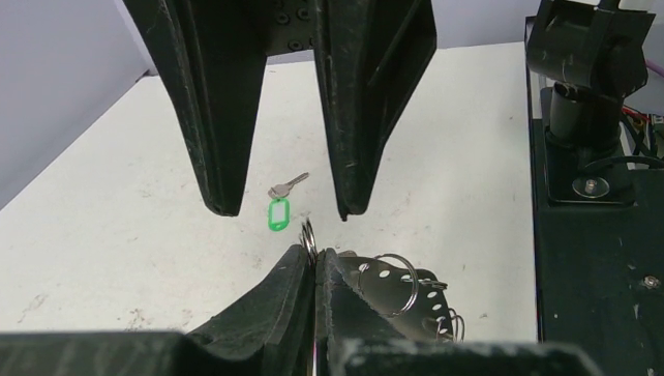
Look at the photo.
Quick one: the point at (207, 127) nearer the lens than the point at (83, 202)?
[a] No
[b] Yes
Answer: [b] Yes
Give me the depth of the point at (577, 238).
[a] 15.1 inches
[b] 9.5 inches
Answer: [a] 15.1 inches
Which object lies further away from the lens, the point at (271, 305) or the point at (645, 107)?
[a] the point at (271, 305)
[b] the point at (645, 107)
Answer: [b] the point at (645, 107)
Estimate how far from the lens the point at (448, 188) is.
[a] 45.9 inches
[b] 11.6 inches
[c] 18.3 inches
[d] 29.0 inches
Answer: [c] 18.3 inches
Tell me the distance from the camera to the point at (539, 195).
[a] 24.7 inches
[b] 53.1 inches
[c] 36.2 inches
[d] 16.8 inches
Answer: [d] 16.8 inches
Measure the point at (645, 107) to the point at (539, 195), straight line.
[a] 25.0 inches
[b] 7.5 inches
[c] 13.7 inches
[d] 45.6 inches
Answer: [b] 7.5 inches
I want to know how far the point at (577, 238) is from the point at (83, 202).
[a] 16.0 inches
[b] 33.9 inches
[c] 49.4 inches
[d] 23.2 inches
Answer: [d] 23.2 inches
